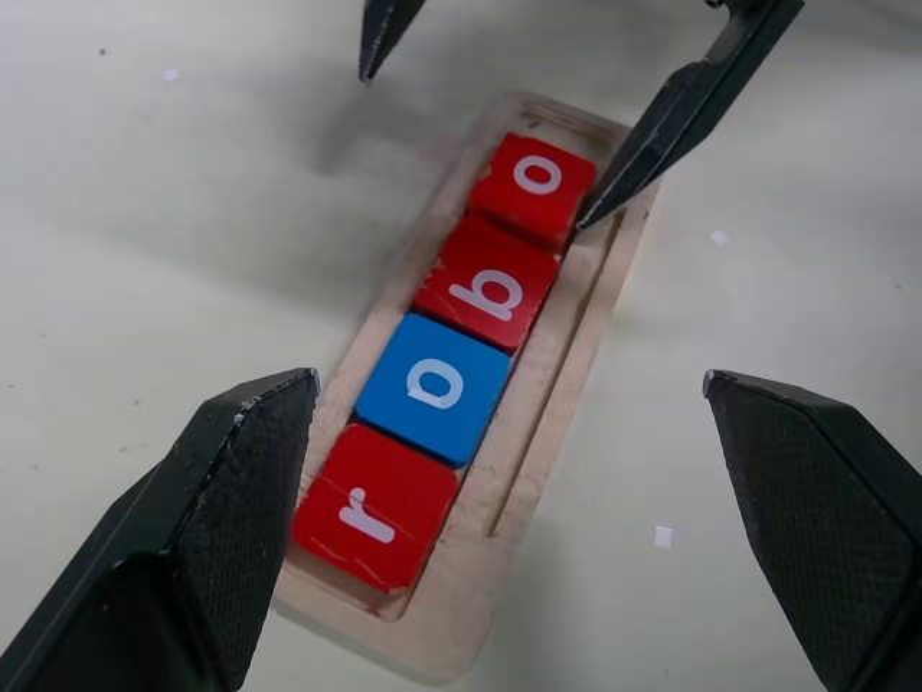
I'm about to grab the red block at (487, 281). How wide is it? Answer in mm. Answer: 31
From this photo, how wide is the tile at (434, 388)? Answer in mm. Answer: 30
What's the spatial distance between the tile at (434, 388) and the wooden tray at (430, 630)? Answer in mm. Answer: 55
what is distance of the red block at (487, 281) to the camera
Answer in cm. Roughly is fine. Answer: 15
